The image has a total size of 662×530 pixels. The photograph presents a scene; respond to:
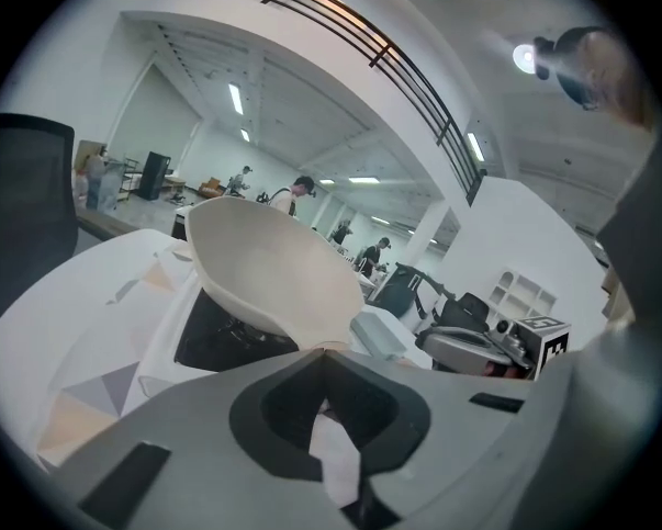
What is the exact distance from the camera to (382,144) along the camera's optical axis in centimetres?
231.1

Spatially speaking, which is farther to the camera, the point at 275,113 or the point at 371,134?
the point at 275,113

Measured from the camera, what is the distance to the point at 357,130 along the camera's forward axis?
7.555 feet

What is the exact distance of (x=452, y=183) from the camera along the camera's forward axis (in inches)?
91.45

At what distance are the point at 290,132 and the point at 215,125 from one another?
2779mm

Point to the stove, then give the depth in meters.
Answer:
[224, 336], 0.176 meters

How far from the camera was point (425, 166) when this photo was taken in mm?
1986

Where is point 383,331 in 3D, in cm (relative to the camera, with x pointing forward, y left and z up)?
(57.1, -19.4, -24.7)

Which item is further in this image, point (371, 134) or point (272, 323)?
point (371, 134)

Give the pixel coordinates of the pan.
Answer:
(272,269)

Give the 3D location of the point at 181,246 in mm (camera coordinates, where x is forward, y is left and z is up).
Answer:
(400, 454, 57)

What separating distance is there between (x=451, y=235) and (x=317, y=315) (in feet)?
13.96

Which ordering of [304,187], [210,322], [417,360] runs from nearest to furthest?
[210,322]
[417,360]
[304,187]

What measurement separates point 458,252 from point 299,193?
302.7 centimetres

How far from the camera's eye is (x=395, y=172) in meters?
3.00

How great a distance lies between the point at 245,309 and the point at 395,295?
215.9cm

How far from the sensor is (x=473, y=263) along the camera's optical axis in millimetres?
2424

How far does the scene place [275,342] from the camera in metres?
0.21

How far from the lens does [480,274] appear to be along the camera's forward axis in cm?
226.7
